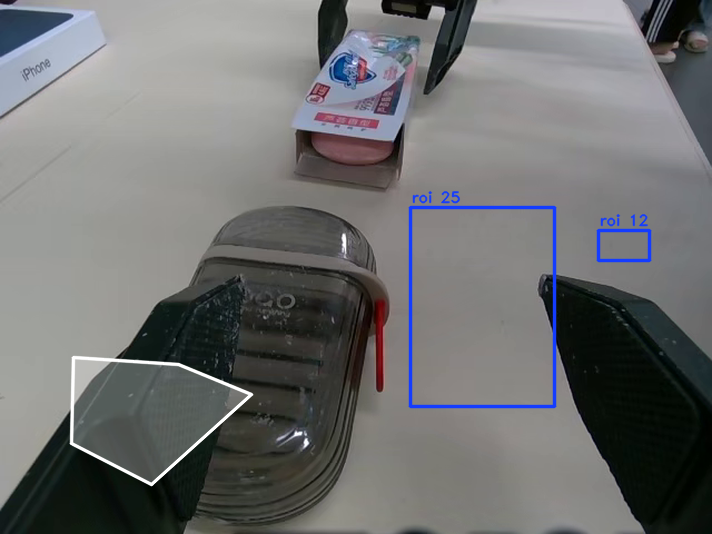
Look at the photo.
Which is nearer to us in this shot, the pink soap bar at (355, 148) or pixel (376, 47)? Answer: Should be the pink soap bar at (355, 148).
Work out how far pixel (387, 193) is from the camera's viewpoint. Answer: Approximately 24.0 cm.
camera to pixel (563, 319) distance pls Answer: Looks like 9.1 cm.
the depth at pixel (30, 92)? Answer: The depth is 31.7 cm.
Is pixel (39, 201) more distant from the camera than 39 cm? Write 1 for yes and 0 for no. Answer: 0
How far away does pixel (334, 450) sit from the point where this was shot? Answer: Its depth is about 11.9 cm.
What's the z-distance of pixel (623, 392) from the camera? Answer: Depth: 7.1 cm.
